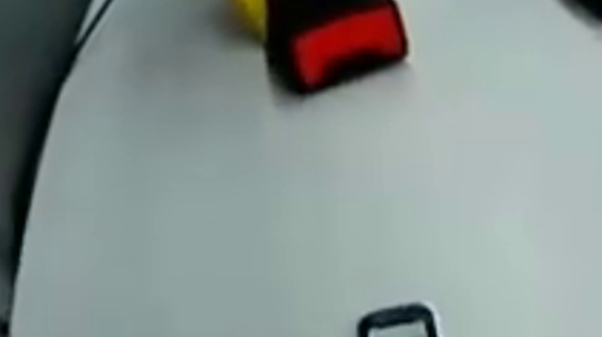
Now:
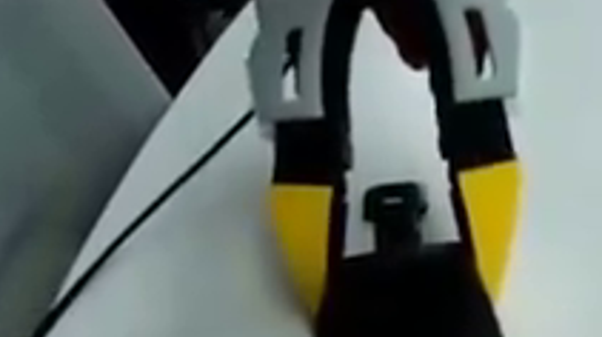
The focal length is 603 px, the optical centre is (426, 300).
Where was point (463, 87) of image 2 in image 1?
out of view
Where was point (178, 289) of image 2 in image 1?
[152, 49]
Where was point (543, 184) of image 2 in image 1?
out of view
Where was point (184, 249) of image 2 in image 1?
[150, 28]
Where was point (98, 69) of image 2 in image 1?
out of view
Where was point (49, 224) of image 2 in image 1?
[34, 51]
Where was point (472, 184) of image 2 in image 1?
out of view
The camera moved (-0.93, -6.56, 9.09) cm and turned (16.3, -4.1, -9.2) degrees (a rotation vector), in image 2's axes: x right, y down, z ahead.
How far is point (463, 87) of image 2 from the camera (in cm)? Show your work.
Match in image 1: out of view, so can't triangulate
Depth ≈ 18.9 cm
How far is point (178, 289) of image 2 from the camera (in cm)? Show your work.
Match in image 1: (152, 49)
Lens distortion: too large to triangulate
Depth ≈ 22.8 cm
